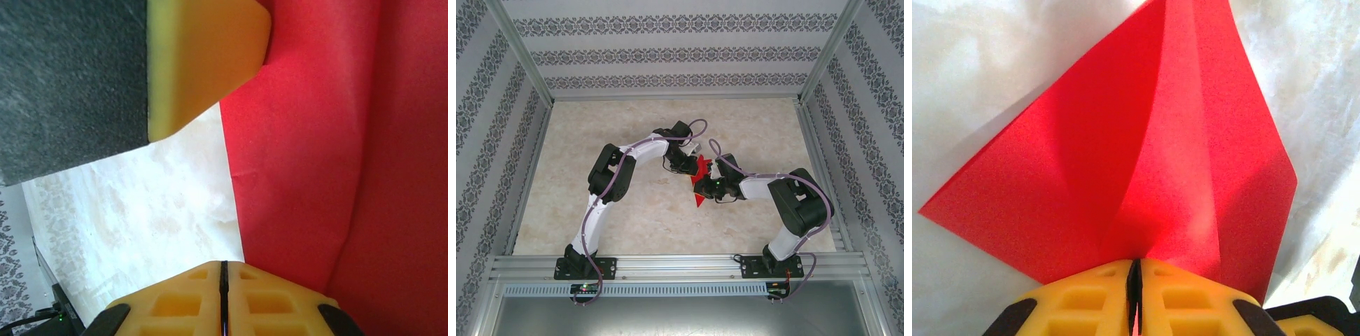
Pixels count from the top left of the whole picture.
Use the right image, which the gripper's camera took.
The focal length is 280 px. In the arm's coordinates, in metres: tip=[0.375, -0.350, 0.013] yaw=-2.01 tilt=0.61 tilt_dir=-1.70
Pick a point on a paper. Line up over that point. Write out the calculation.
Paper: at (1122, 175)
Where the gripper would land: (1133, 270)
Offset right in the picture ≈ -0.006 m
Offset up in the picture ≈ 0.036 m
Picture right, in the arm's axes = (cos(yaw), sin(yaw)) = (cos(-2.01), sin(-2.01)) = (-0.425, -0.905)
Picture up, in the arm's axes = (-sin(yaw), cos(yaw)) = (0.905, -0.425)
Move = offset right * picture right + offset up * picture up = -0.006 * (-0.425, -0.905) + 0.036 * (0.905, -0.425) = (0.035, -0.010) m
Goal = tip + move = (0.375, -0.350) + (0.035, -0.010) = (0.410, -0.360) m
Distance to move = sqrt(0.035^2 + (-0.010)^2) = 0.036 m
Lined up already (within 0.02 m)? 0.036 >= 0.02, so no
